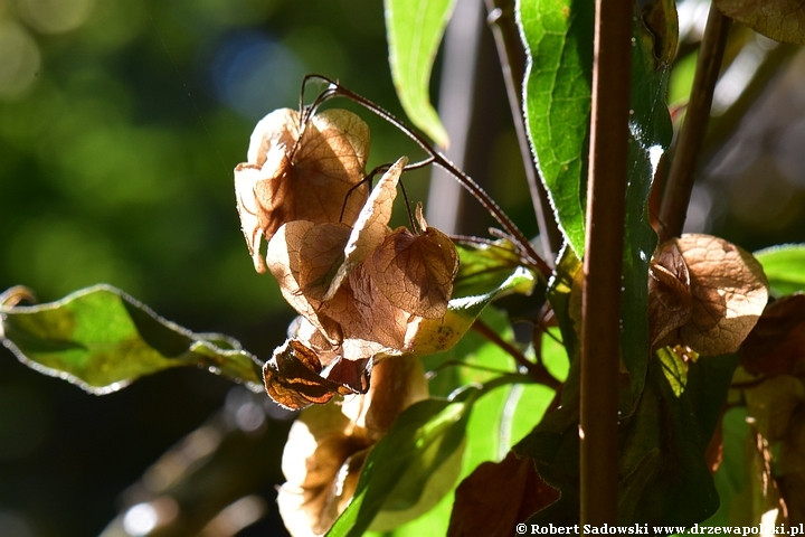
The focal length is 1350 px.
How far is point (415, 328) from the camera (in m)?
0.283
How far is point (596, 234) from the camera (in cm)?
23.8
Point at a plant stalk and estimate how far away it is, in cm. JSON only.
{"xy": [693, 126], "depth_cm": 32.0}
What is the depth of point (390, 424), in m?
0.329
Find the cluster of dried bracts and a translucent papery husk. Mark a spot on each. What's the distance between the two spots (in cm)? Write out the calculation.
Cluster of dried bracts: pixel (335, 254), depth ≈ 27.0 cm
Translucent papery husk: pixel (301, 173), depth ≈ 29.4 cm
Offset across the image ≈ 2.0 cm
Depth offset = 29.4 − 27.0 = 2.4 cm
Distance = √(offset across the image² + depth offset²) = √(2.0² + 2.4²) = 3.1 cm
